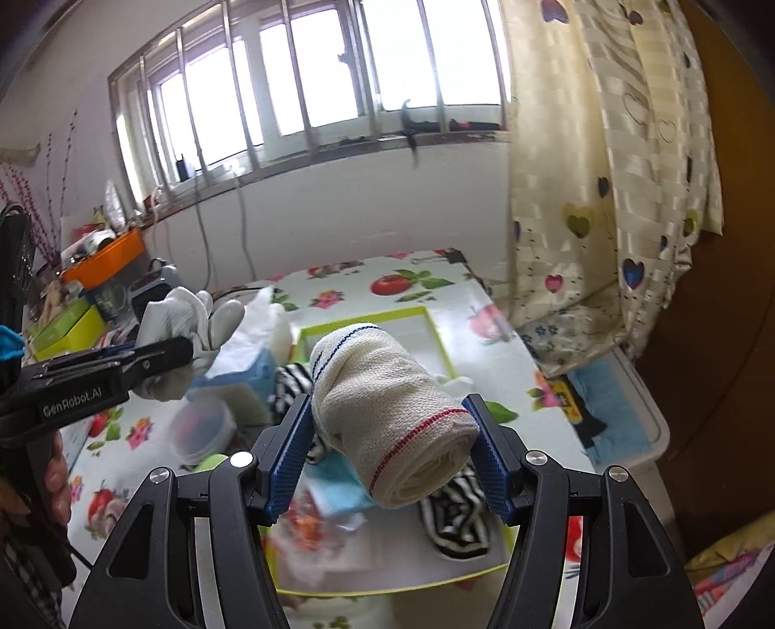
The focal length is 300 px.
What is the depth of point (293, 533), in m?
0.152
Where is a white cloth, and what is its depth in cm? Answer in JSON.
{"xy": [405, 435], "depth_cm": 8.5}
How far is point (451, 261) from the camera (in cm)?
50.7
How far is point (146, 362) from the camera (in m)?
0.126
